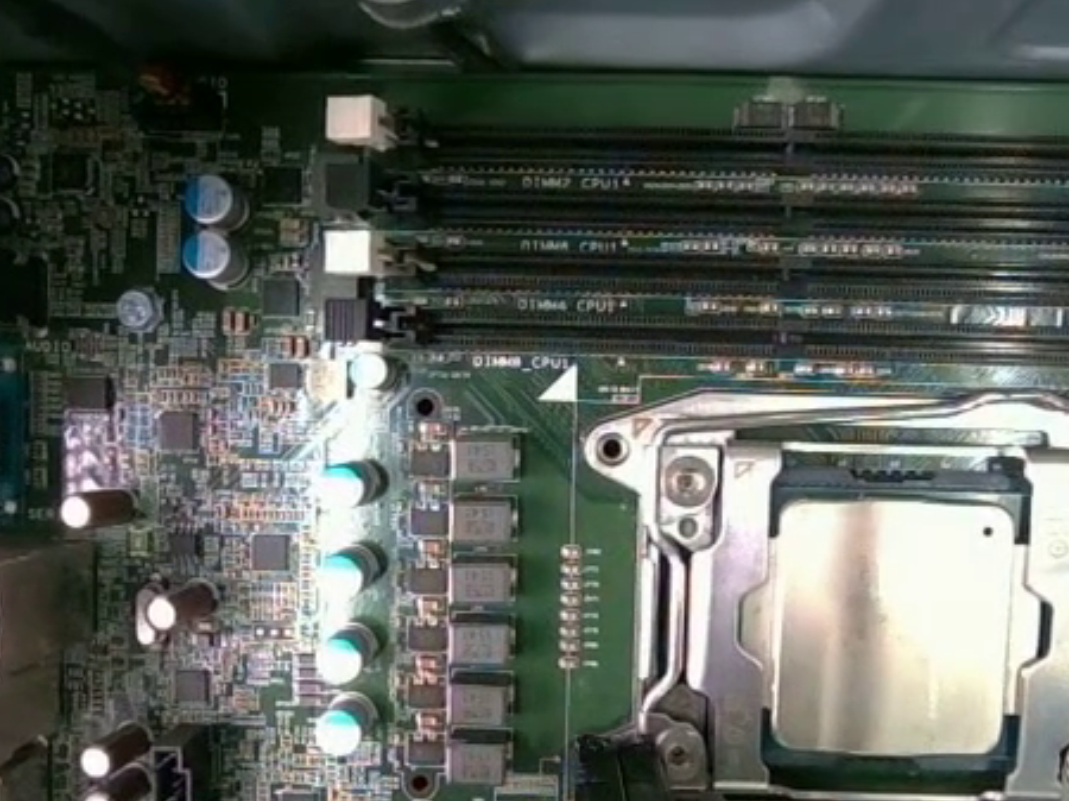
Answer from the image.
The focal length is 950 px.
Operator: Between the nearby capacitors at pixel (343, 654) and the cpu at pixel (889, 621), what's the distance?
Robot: 3.6 inches
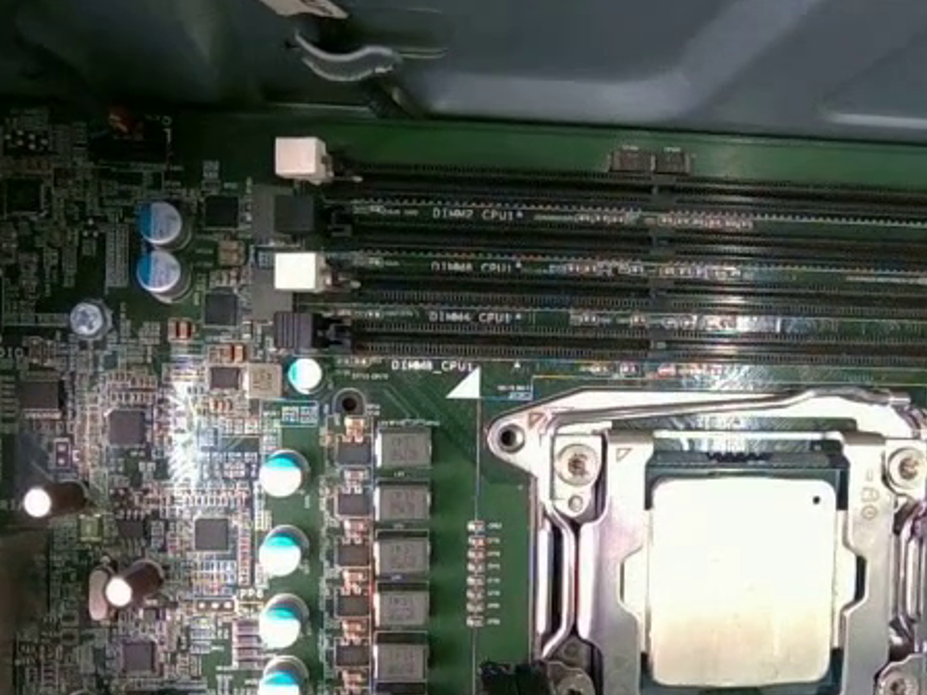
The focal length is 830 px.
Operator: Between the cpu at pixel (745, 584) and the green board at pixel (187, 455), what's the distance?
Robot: 4.5 inches
